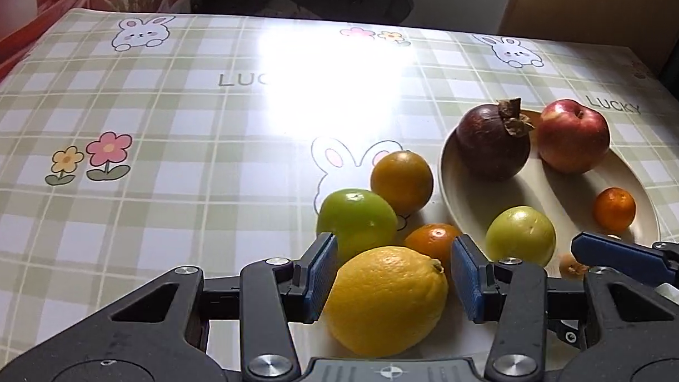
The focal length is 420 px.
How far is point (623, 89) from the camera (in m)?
0.509
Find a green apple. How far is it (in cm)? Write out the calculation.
Pixel: (357, 223)
Endpoints: (326, 232), (391, 207)
Span in the image = sqrt((391 - 326)^2 + (232 - 207)^2) = 70 px
Real span: about 4.1 cm
Distance from the camera = focal length * real span / span in the image = 420 * 4.1 / 70 = 24.6 cm
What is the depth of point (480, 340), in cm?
23.0
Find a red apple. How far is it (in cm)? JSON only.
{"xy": [573, 137], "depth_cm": 31.3}
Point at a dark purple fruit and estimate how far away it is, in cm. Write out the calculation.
Pixel: (493, 145)
Endpoints: (487, 104), (506, 179)
Span in the image = sqrt((506 - 487)^2 + (179 - 104)^2) = 77 px
Real span: about 5.9 cm
Distance from the camera = focal length * real span / span in the image = 420 * 5.9 / 77 = 32.2 cm
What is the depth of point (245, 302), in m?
0.081
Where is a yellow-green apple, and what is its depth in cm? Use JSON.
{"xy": [520, 237], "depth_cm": 24.2}
